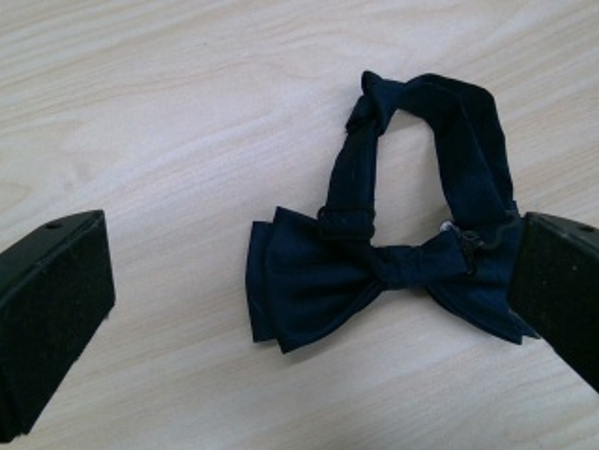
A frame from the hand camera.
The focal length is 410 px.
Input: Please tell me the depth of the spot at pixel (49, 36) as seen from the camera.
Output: 186 millimeters
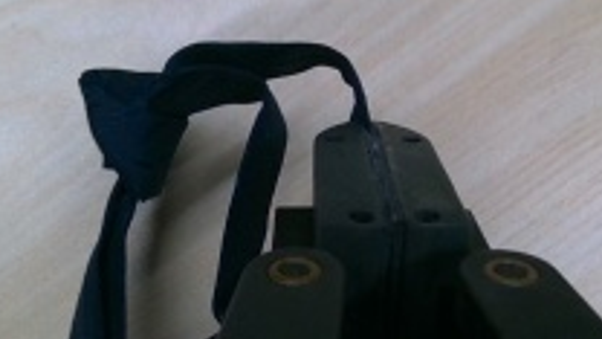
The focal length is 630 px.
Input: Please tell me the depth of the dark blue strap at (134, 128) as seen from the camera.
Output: 118 millimeters
